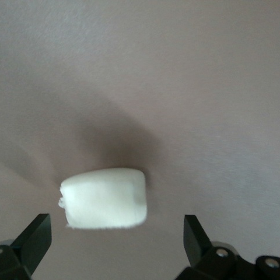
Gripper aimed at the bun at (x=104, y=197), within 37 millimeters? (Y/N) Y
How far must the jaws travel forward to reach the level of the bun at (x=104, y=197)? 0.7 centimeters or so.
